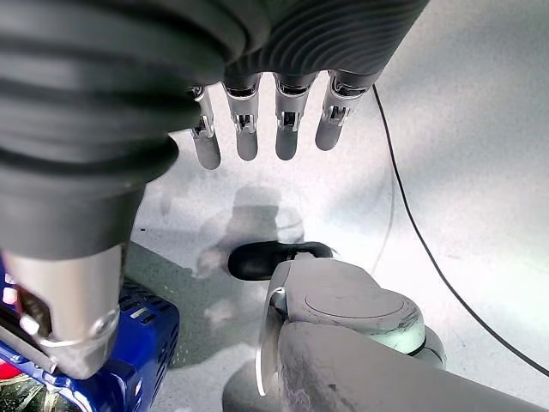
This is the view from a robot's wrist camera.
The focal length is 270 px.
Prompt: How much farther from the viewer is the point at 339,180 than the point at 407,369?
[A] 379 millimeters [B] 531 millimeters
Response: [A]

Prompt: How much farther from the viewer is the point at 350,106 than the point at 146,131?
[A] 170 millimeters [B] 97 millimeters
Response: [B]

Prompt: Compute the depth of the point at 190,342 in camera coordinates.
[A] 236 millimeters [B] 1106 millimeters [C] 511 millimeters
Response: [C]

